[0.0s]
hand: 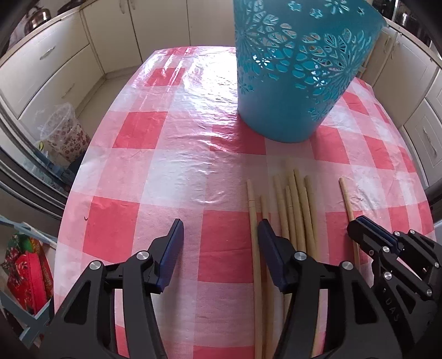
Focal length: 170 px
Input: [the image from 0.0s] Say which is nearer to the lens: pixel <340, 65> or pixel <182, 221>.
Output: Pixel <340, 65>
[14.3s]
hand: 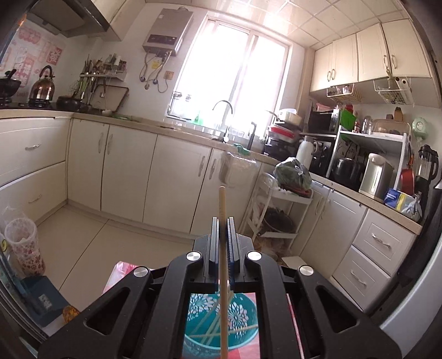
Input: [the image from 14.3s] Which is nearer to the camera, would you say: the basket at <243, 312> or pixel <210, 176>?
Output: The basket at <243, 312>
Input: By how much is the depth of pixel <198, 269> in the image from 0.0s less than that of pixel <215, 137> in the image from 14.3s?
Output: 147.9 cm
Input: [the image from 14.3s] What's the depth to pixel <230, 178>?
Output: About 106.7 cm
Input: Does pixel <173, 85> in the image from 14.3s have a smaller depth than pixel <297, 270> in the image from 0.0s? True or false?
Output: False
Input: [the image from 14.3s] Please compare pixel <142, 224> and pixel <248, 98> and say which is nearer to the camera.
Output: Pixel <142, 224>
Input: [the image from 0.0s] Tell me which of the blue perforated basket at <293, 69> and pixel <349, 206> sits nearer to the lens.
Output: The blue perforated basket at <293, 69>
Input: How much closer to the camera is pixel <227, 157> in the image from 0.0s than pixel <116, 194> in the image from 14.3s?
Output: 92.8 cm
